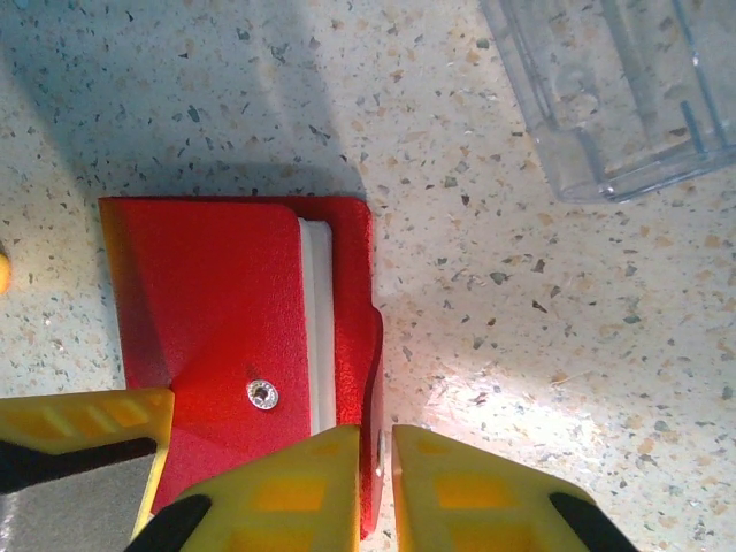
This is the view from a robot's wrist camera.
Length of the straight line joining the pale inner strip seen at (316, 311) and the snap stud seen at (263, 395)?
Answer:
Approximately 0.030 m.
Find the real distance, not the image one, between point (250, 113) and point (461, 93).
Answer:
Approximately 0.058 m.
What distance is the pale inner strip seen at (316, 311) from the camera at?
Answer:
Approximately 0.117 m.
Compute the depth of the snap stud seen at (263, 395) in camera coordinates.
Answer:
Approximately 0.126 m.
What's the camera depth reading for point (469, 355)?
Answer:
Approximately 0.119 m.
